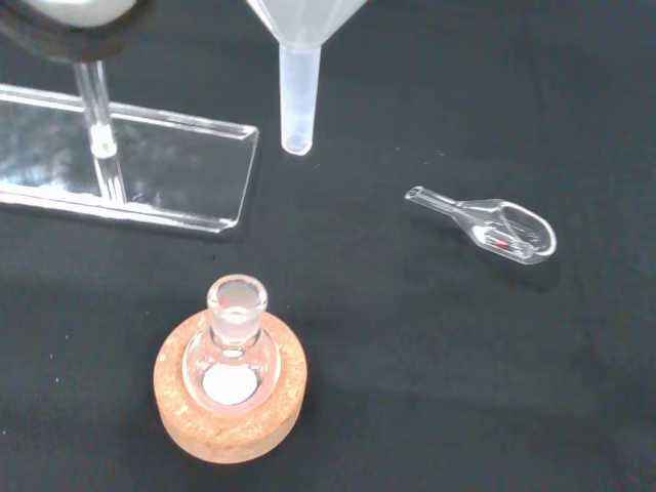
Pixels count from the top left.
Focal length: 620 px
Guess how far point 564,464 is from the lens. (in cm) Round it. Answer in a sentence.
Looking through the camera, point 564,464 is about 35 centimeters away.

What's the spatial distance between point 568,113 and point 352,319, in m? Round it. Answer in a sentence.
A string stretched from point 568,113 to point 352,319 would measure 0.30 meters.

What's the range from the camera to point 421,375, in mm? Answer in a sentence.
In this image, the depth of point 421,375 is roughly 372 millimeters.

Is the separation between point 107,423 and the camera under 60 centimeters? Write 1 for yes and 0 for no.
1

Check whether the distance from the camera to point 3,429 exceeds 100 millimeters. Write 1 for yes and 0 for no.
1

